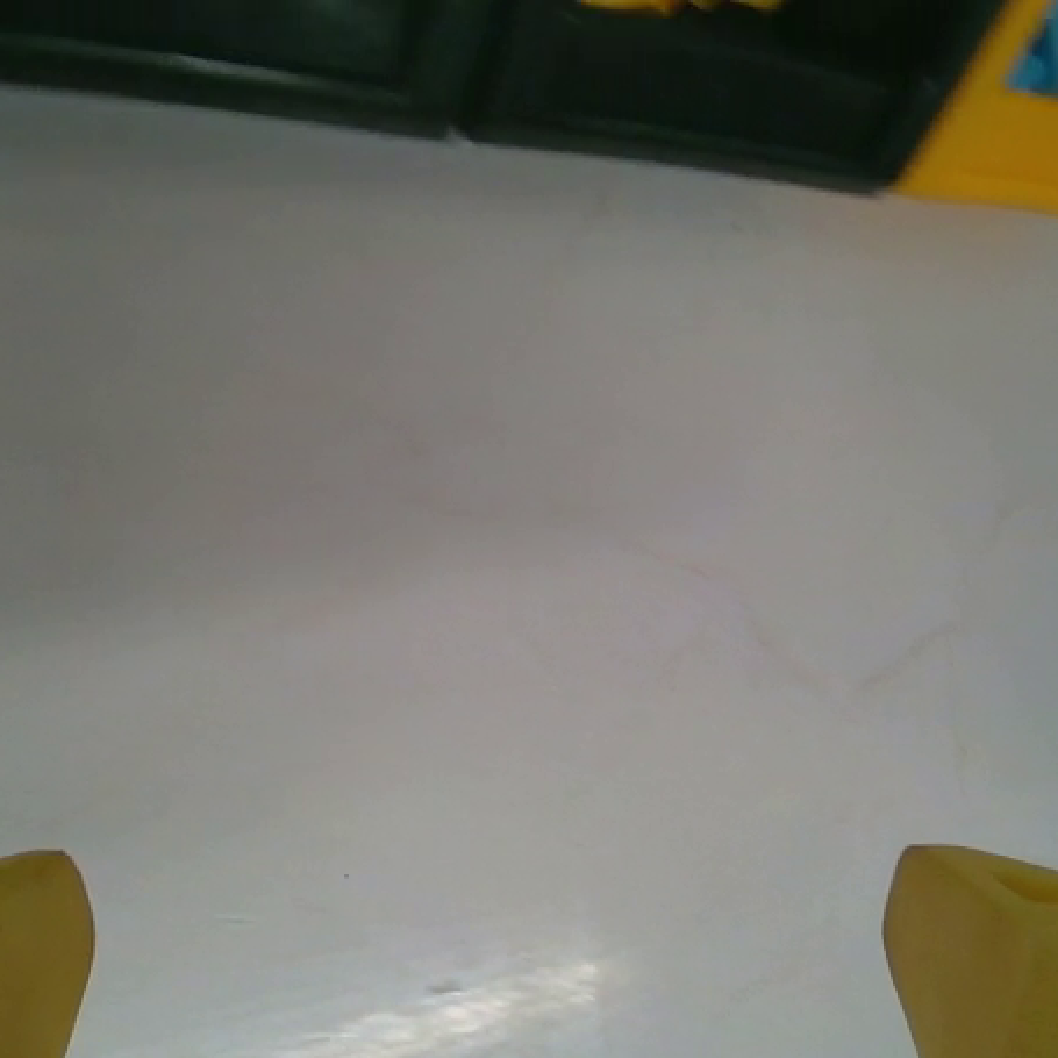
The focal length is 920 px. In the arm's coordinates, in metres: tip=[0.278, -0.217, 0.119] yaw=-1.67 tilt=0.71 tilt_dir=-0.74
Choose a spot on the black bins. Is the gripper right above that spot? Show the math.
Black bins: at (426, 80)
Going straight down, the gripper lands at: (255, 776)
Error right in the picture ≈ 0.021 m
Error up in the picture ≈ 0.131 m
Picture right, in the arm's axes = (cos(yaw), sin(yaw)) = (cos(-1.67), sin(-1.67)) = (-0.099, -0.995)
Picture up, in the arm's axes = (-sin(yaw), cos(yaw)) = (0.995, -0.099)
Move = error right · picture right + error up · picture up = 0.021 · (-0.099, -0.995) + 0.131 · (0.995, -0.099) = (0.128, -0.034) m
Target = tip + move = (0.278, -0.217) + (0.128, -0.034) = (0.406, -0.251) m
Length of the move = √(0.128² + (-0.034)²) = 0.132 m
Lined up (within 0.02 m)? 0.132 ≥ 0.02, so no
